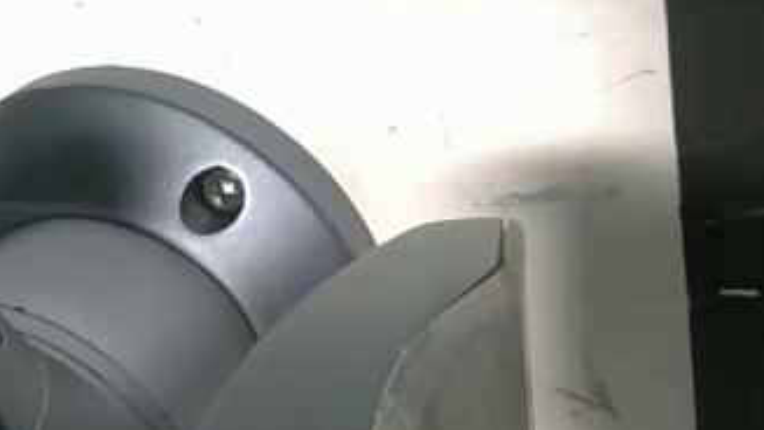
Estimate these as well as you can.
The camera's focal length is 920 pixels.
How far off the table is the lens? 16.0 centimeters
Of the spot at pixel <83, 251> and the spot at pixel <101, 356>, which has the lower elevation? The spot at pixel <83, 251>
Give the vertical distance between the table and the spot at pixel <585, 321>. 0.0 centimeters
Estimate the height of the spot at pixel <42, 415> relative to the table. 7.3 centimeters
